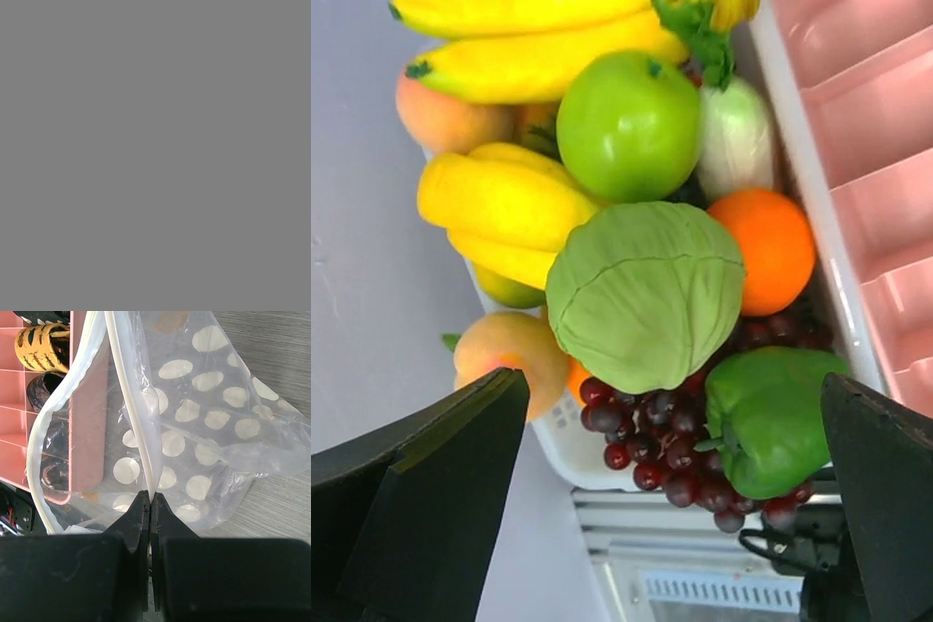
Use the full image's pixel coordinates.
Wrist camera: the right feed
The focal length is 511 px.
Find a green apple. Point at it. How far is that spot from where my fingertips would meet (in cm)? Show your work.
Where the fingertips would meet: pixel (673, 376), depth ~ 14.9 cm
Green apple: pixel (629, 123), depth ~ 25.2 cm
Forward = object depth - fingertip depth = 25.2 - 14.9 = 10.3 cm
Right of the fingertips ~ -2.4 cm
Down from the fingertips ~ -11.2 cm
Distance = sqrt(forward**2 + right**2 + down**2) = sqrt(10.3**2 + (-2.4)**2 + (-11.2)**2) = 15.4 cm
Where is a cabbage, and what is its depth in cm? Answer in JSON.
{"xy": [646, 292], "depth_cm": 22.0}
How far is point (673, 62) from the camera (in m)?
0.29
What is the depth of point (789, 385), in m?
0.26
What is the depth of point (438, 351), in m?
0.42
